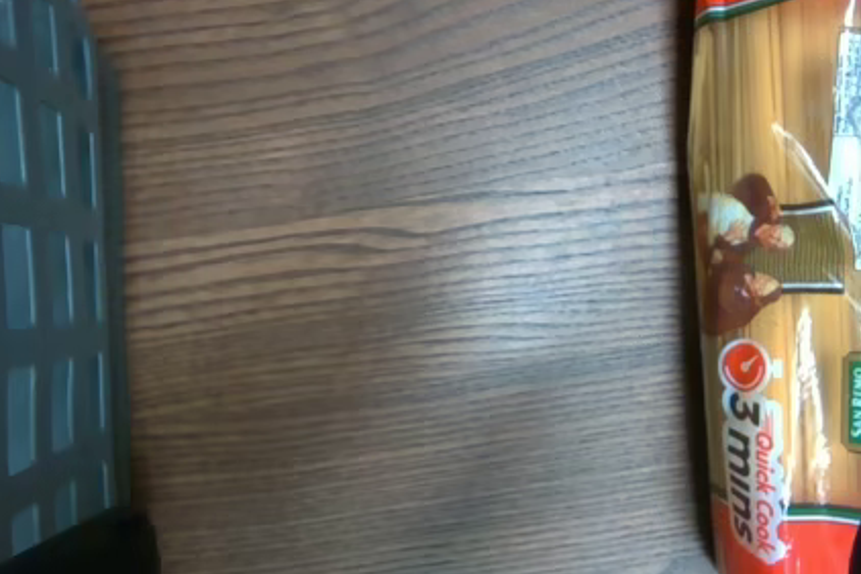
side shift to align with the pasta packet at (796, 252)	right: 10 cm
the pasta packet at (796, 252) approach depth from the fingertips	14 cm
